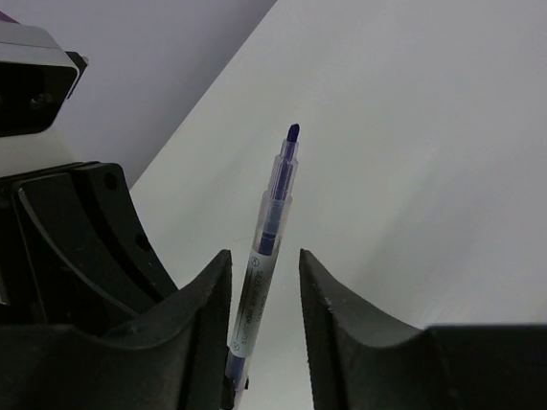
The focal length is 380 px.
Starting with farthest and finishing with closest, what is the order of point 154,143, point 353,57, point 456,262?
point 154,143, point 353,57, point 456,262

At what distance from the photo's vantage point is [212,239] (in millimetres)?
464

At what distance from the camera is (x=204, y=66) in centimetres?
65.6

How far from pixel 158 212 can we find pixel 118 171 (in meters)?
0.374

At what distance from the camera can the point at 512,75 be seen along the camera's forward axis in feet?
1.143

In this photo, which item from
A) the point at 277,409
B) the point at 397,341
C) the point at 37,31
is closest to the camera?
the point at 397,341

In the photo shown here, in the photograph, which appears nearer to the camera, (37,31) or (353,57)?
(37,31)

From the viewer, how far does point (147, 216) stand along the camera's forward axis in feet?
1.822

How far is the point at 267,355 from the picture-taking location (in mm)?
359

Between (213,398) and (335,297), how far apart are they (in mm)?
40

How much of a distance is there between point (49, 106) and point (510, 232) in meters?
0.321

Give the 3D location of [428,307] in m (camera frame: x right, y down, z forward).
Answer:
(0.126, 0.083, 0.303)

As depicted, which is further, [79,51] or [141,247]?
[79,51]

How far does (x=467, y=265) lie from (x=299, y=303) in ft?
0.504

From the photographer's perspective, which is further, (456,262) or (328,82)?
(328,82)

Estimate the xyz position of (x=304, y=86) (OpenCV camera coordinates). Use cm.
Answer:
(4.0, -15.5, 49.2)

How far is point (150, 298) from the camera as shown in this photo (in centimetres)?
16.5

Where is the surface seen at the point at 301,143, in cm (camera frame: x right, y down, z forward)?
(3.3, -7.4, 45.2)

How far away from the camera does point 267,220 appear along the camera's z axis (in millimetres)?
129

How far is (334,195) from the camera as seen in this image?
395 millimetres

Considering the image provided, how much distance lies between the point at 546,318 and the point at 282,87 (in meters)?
0.393

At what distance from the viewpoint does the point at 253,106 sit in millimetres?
530

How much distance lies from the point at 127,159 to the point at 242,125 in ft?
0.813
